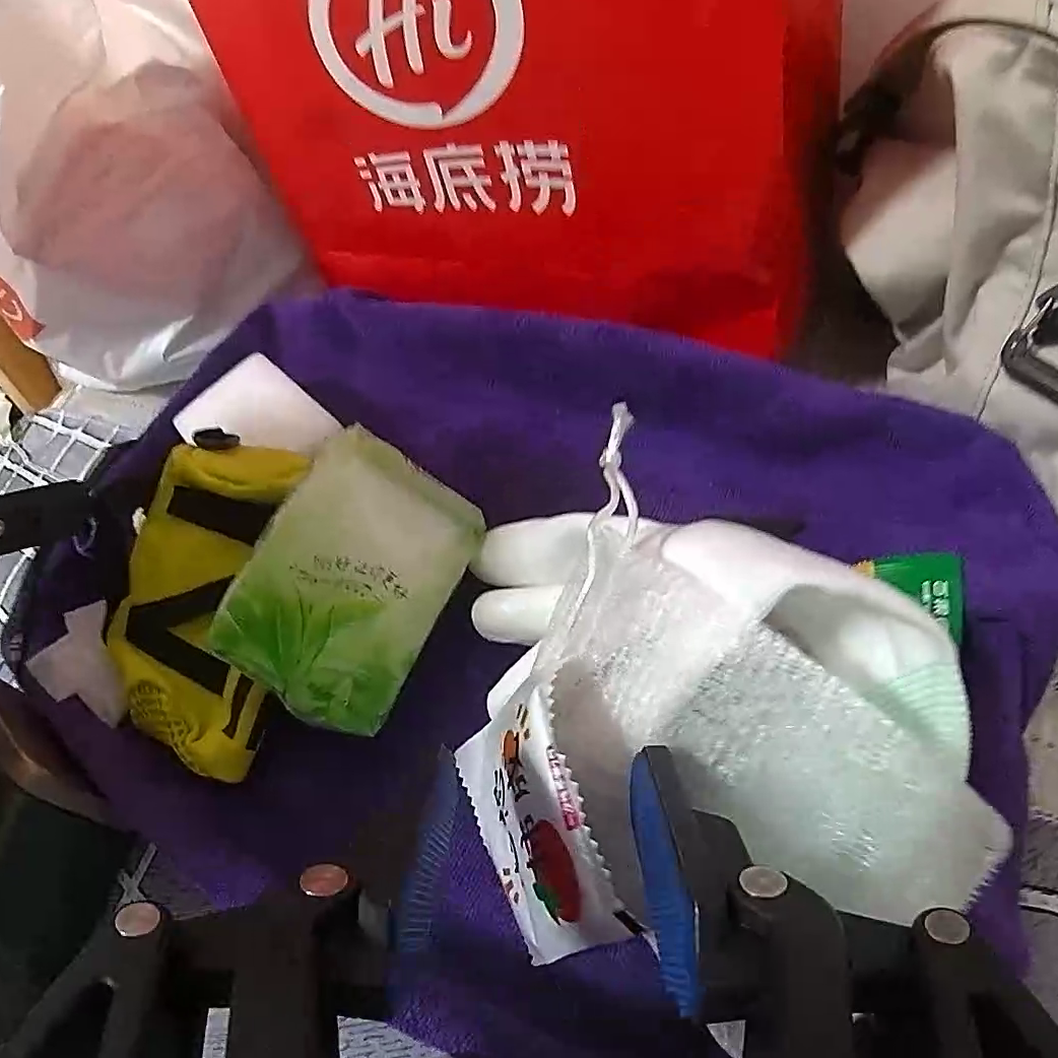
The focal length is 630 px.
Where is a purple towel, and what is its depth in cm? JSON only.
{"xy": [499, 400], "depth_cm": 23.4}
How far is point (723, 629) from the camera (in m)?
0.11
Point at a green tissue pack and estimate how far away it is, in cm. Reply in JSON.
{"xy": [346, 584], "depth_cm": 16.3}
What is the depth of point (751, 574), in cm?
11.0
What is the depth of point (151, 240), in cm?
22.2
